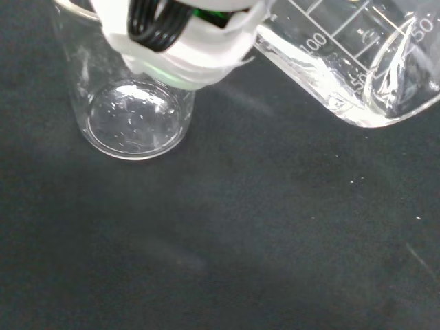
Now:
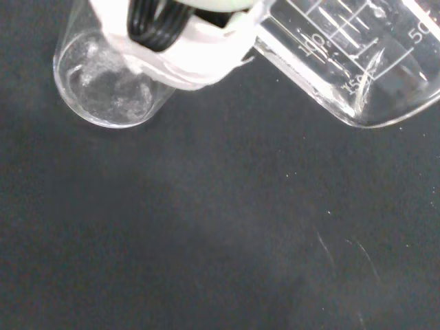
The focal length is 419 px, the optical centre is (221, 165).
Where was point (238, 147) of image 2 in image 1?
[284, 158]
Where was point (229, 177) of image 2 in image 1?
[277, 191]
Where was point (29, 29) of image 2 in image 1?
[53, 84]
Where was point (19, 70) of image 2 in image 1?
[45, 121]
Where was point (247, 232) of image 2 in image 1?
[311, 251]
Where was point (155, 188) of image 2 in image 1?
[192, 214]
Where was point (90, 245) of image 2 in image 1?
[123, 283]
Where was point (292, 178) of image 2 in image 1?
[359, 183]
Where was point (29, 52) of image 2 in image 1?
[54, 103]
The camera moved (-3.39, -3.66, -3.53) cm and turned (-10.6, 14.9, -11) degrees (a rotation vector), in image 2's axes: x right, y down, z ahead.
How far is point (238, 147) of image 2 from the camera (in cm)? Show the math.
Match in image 1: (284, 158)
Lens distortion: small
Without the rotation = (284, 158) rotated by (10.6, -14.9, 11) degrees = (183, 81)
Disparity in y = 81 - 147 = -66 px
Pixels from centre = 81 - 165 = -84 px
Depth = (focal length * move down - pixels from centre * move ahead) / disparity = (419 * (-3.66) - (-84) * (-3.53)) / (-66) = (-1533.54 - 296.52) / (-66) = -1830.06 / (-66) = 27.7 cm
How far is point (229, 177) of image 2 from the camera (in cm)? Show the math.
Match in image 1: (277, 191)
Lens distortion: small
Without the rotation = (277, 191) rotated by (10.6, -14.9, 11) degrees = (169, 113)
Disparity in y = 113 - 177 = -64 px
Pixels from centre = 113 - 165 = -52 px
Depth = (focal length * move down - pixels from centre * move ahead) / disparity = (419 * (-3.66) - (-52) * (-3.53)) / (-64) = (-1533.54 - 183.56) / (-64) = -1717.1 / (-64) = 26.8 cm
